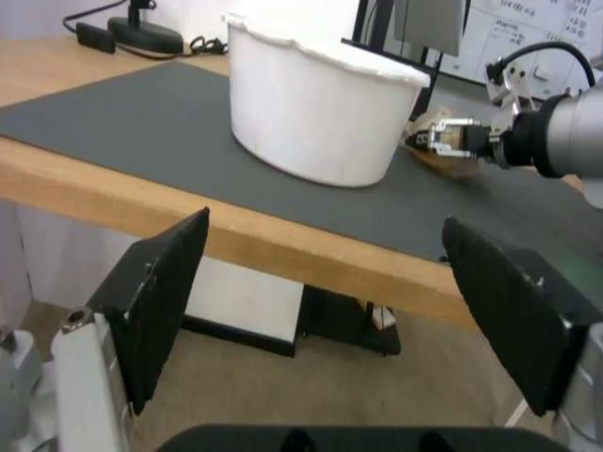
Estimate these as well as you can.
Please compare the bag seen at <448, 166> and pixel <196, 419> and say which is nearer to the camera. It looks like the bag seen at <448, 166> is nearer.
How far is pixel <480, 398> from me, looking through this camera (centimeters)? Close to 122.0 cm.
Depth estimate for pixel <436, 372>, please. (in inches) Roughly 50.0 in from the viewpoint.
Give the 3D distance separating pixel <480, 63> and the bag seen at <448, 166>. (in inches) 104.7 in
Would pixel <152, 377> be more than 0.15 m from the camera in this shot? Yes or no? No
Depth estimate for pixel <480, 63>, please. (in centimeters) Somewhere near 253.7 cm.
